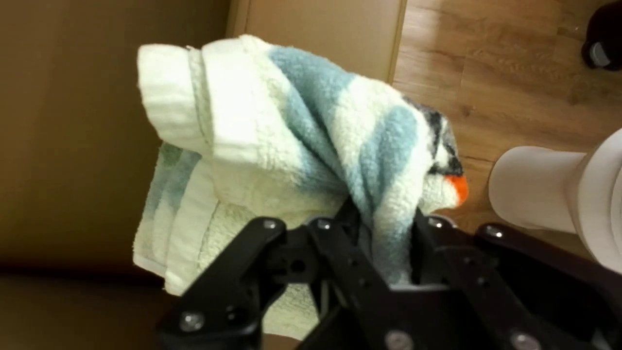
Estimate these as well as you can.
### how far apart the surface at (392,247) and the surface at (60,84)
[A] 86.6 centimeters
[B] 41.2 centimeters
B

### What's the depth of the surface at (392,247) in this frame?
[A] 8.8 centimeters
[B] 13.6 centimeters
B

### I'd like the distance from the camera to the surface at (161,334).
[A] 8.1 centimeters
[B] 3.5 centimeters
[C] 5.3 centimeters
A

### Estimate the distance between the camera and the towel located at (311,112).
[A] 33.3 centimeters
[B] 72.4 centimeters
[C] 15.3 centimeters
C

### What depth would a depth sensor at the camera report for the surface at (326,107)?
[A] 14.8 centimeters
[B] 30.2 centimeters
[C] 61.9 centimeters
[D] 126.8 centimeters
A

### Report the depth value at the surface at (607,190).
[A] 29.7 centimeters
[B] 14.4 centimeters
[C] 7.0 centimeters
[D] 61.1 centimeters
D

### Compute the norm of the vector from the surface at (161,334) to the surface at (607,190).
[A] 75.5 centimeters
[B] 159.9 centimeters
A

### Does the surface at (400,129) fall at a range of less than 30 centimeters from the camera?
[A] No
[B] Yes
B

